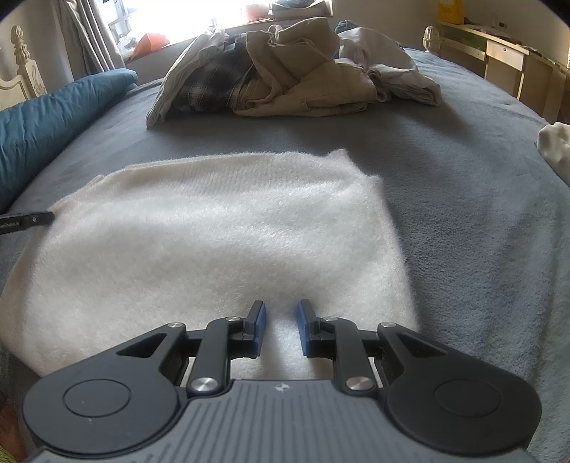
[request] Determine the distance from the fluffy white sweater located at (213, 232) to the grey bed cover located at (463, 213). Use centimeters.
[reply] It comes to 23.2 cm.
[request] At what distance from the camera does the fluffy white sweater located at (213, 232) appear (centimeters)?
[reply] It's 21.1 cm away.
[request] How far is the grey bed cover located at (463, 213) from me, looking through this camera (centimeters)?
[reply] About 21.2 cm.
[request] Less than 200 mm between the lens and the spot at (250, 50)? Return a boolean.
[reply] False
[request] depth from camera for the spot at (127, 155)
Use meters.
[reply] That's 0.400 m.
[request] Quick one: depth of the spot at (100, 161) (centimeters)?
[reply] Its depth is about 42.3 cm.
